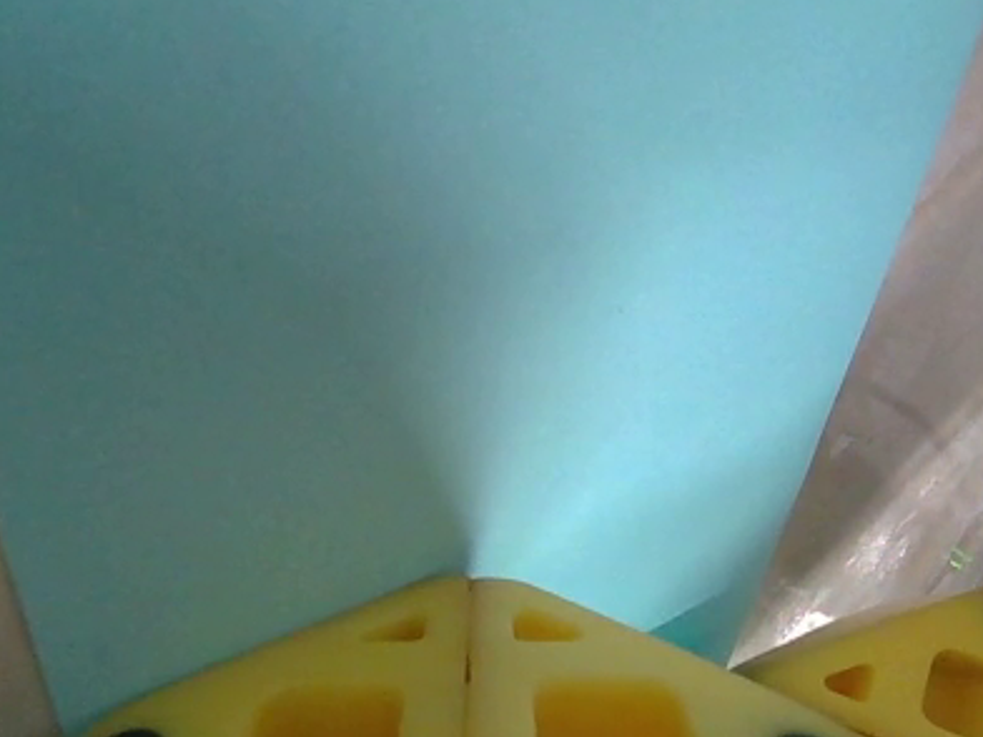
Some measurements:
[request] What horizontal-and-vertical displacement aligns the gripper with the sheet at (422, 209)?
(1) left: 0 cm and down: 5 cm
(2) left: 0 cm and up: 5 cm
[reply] 2
